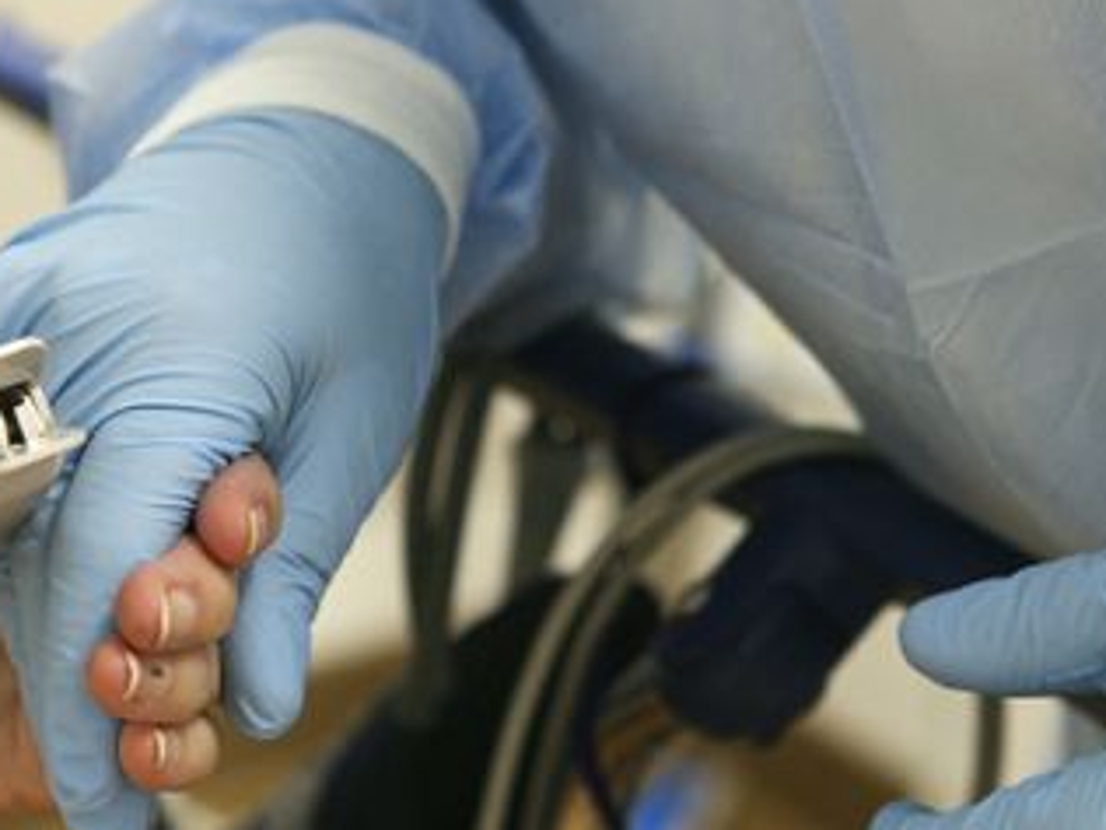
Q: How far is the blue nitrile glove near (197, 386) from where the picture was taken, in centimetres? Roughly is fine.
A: 81 centimetres
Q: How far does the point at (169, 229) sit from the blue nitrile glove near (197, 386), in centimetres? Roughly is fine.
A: 6 centimetres
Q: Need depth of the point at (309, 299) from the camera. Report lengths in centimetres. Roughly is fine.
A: 84 centimetres
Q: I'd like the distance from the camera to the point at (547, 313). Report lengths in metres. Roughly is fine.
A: 1.03 metres
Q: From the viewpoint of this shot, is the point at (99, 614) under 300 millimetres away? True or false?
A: false
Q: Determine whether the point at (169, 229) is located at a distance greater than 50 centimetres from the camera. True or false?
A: true
